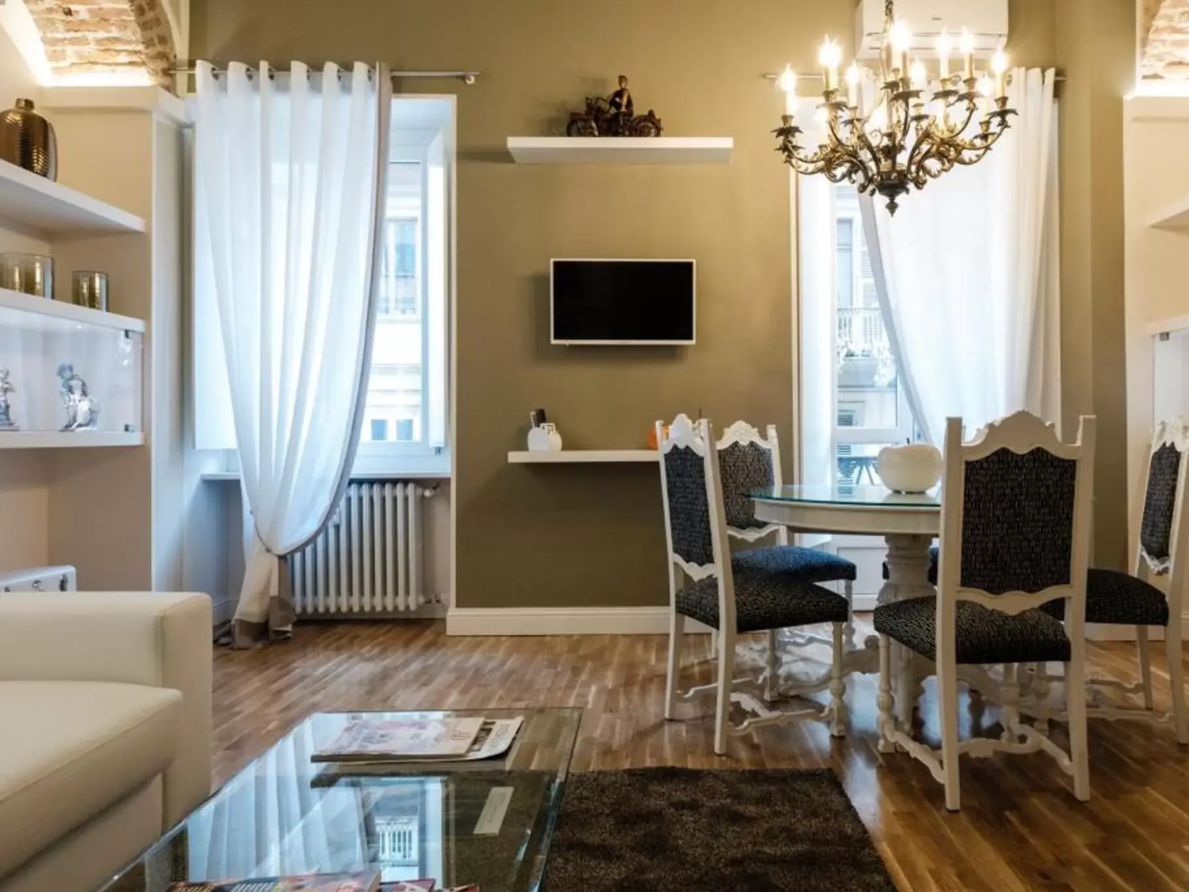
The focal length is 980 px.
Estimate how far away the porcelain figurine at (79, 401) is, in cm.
409.0
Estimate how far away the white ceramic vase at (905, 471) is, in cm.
328.5
